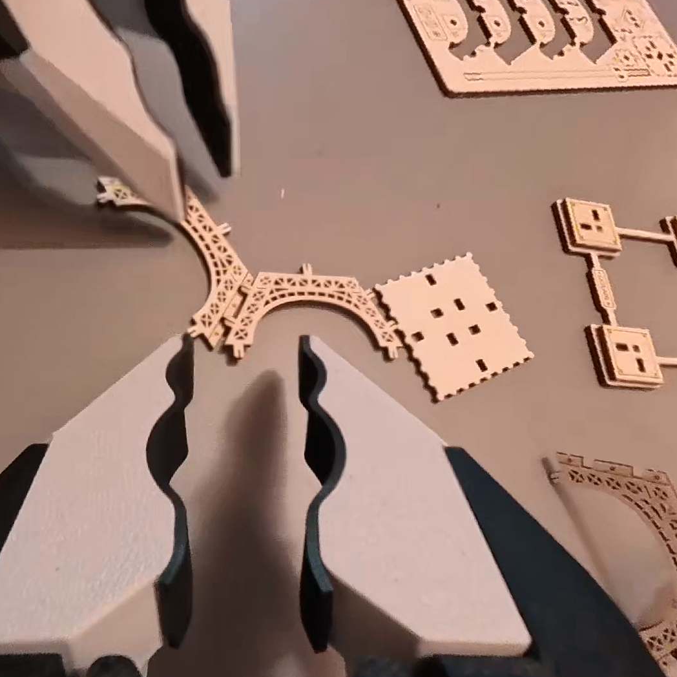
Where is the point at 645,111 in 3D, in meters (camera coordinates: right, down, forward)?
(0.149, -0.112, 0.310)

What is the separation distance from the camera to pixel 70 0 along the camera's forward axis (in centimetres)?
11.4

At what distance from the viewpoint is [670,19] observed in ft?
1.18

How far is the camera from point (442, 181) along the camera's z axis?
0.765 feet

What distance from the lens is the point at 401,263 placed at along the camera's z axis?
20.6cm

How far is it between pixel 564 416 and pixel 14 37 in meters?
0.20

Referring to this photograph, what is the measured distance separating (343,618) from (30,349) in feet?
0.39

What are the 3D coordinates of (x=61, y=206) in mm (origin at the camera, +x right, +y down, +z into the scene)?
(-92, -43, 161)

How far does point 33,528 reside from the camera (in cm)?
6.7

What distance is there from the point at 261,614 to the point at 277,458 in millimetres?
44

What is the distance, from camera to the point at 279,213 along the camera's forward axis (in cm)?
19.4

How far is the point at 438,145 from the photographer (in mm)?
241

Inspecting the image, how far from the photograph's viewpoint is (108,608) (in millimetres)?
58

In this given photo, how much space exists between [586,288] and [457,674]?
0.21m

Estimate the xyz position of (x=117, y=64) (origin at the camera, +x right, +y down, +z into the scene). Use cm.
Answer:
(-5.6, -6.7, 12.7)

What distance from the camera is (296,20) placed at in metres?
0.24

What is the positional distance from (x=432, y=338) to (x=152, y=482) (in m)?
0.13
